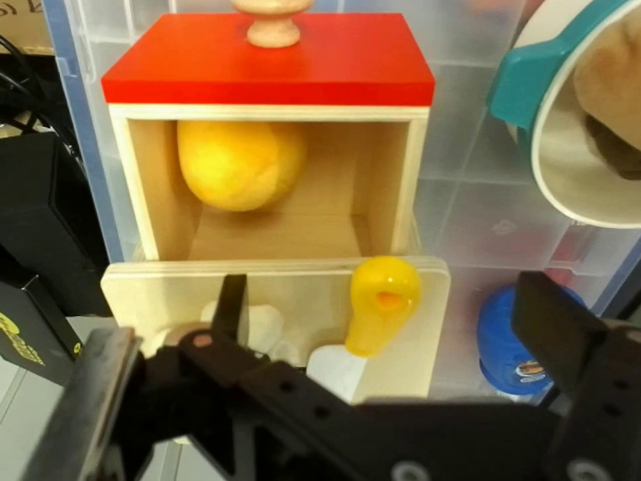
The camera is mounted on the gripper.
Prompt: depth from camera for the drawer seen at (x=337, y=61)
Response: 183 mm

Prompt: depth from camera for the round yellow-orange plushy seen at (x=240, y=164)
Response: 213 mm

Prompt: How far is the round yellow-orange plushy seen at (x=240, y=164) away from the drawer seen at (x=337, y=61)?
Response: 61 mm

Prompt: Looking at this photo, what's the depth of pixel (x=469, y=39)?
Response: 257 mm

Prompt: Which has the larger distance to the camera, pixel (x=431, y=45) or pixel (x=264, y=294)?
Response: pixel (x=431, y=45)

